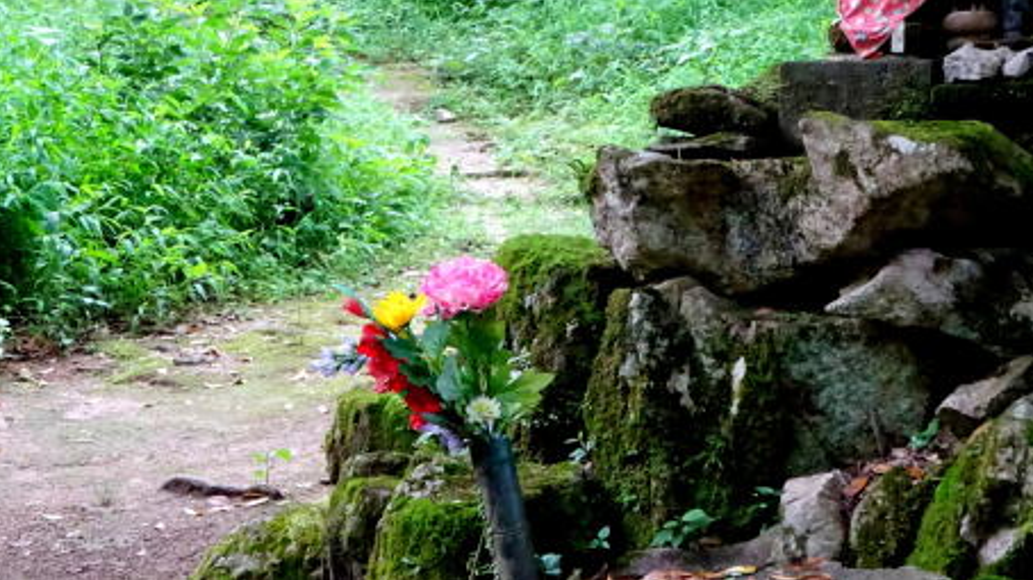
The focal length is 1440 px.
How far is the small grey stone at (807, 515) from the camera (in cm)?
334.6
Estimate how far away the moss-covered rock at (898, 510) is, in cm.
324.2
